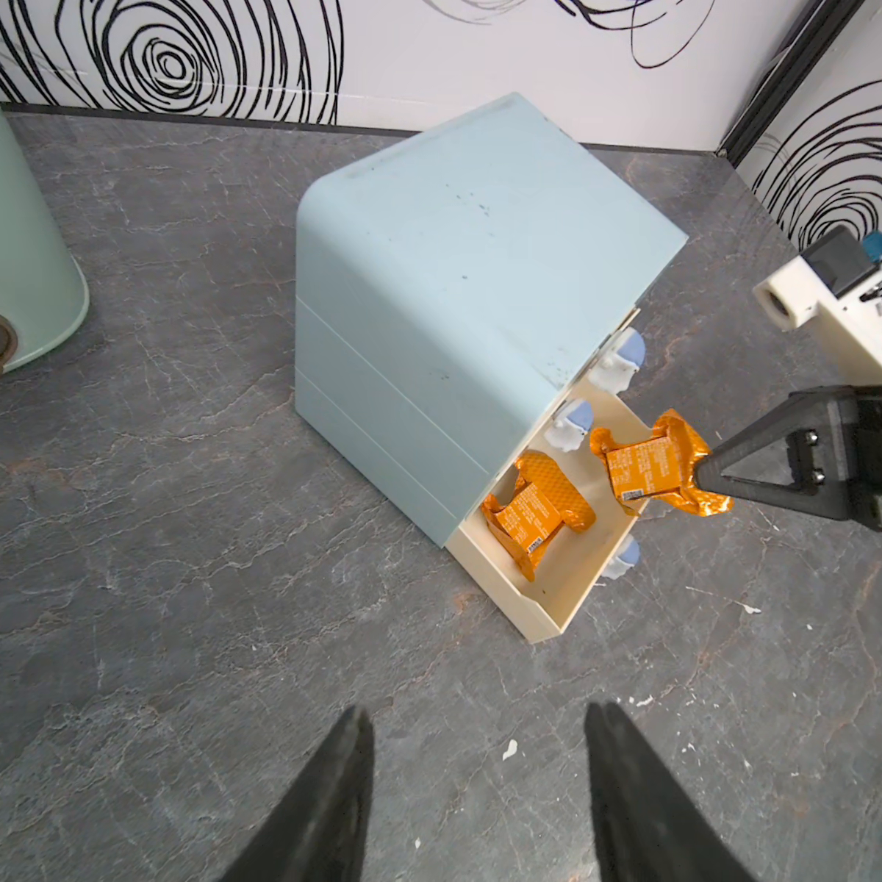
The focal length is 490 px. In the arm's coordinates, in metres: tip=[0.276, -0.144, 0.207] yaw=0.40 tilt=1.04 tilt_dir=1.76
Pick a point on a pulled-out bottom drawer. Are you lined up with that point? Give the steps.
Pulled-out bottom drawer: at (580, 595)
Spot straight below the gripper: (354, 748)
Gap right in the picture ≈ 0.114 m
Gap up in the picture ≈ 0.071 m
Picture right, in the arm's axes = (cos(yaw), sin(yaw)) = (cos(0.40), sin(0.40)) = (0.921, 0.389)
Picture up, in the arm's axes = (-sin(yaw), cos(yaw)) = (-0.389, 0.921)
Move = gap right * picture right + gap up * picture up = 0.114 * (0.921, 0.389) + 0.071 * (-0.389, 0.921) = (0.077, 0.110) m
Goal = tip + move = (0.276, -0.144) + (0.077, 0.110) = (0.353, -0.034) m
Length of the move = sqrt(0.077^2 + 0.110^2) = 0.134 m
Lined up (within 0.02 m)? 0.134 >= 0.02, so no
